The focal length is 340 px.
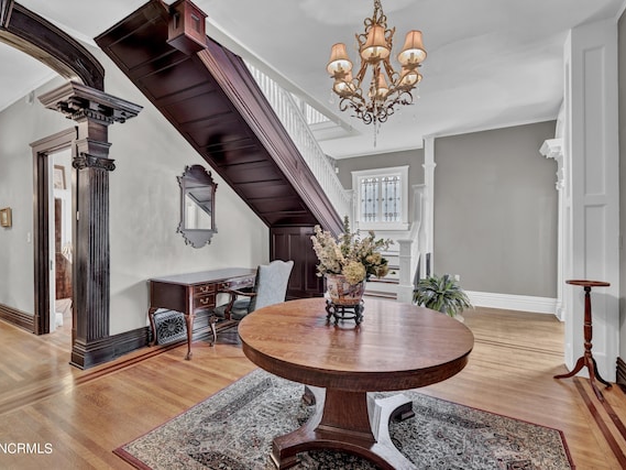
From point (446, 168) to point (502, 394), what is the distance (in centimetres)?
411

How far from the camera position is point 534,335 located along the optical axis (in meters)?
4.05

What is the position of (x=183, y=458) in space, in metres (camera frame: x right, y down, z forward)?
(-0.69, 1.18, 1.77)

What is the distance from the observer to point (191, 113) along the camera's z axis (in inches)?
139

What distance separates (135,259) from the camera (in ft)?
11.1

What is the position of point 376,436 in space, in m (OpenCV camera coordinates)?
(0.34, 1.06, 1.79)

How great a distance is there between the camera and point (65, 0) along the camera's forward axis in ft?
8.04

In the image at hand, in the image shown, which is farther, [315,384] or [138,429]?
[138,429]

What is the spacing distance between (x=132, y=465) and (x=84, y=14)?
3.18 meters

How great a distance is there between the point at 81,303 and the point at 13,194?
2.45 m

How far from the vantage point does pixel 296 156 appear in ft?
13.7

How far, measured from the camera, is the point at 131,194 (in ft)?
11.0

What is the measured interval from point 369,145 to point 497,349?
4345 mm

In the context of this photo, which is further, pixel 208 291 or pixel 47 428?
pixel 208 291

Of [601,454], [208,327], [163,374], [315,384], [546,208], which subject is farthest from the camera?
[546,208]

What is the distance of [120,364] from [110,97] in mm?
2369

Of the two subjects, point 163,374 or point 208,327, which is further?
point 208,327

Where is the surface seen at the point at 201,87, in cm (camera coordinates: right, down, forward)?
(-106, -140, 317)

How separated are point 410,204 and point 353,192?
1630mm

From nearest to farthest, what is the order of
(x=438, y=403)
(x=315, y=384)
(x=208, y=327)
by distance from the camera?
(x=315, y=384)
(x=438, y=403)
(x=208, y=327)

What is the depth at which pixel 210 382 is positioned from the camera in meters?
2.68

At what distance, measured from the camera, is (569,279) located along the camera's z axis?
312 cm

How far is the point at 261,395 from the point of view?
246 centimetres
